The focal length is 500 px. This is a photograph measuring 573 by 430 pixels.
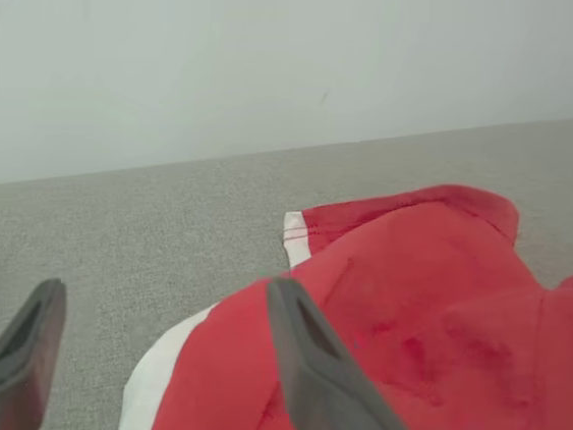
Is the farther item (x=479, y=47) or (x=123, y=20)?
(x=479, y=47)

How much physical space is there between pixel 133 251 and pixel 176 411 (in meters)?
0.165

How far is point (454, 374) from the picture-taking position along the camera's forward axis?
0.209m

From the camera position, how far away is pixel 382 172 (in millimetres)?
426

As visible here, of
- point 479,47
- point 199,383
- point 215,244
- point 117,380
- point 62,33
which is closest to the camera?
point 199,383

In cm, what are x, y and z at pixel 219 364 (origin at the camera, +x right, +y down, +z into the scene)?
(-2.3, 5.2, 16.8)

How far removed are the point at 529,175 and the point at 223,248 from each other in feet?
0.841

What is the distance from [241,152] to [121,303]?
0.397 m

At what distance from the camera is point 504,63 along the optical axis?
0.711 meters

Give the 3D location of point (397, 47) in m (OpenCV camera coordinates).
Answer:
(0.124, -0.193, 0.650)

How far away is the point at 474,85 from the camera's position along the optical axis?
27.95 inches

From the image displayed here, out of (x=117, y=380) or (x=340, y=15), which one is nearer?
(x=117, y=380)

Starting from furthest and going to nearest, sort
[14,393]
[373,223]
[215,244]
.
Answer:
1. [215,244]
2. [373,223]
3. [14,393]

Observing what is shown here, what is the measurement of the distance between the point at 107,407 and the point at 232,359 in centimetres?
7.7

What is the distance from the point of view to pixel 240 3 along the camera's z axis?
0.561m

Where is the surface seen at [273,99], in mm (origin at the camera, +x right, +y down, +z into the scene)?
(-18, -136, 621)

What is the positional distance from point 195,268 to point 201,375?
0.434 ft

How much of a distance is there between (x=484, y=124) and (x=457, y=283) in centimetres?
53.5

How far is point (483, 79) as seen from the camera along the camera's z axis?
71.1cm

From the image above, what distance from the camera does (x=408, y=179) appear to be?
416 millimetres

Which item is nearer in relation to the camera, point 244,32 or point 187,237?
point 187,237

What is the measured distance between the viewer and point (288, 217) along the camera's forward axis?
327mm

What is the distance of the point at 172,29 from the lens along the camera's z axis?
1.785ft
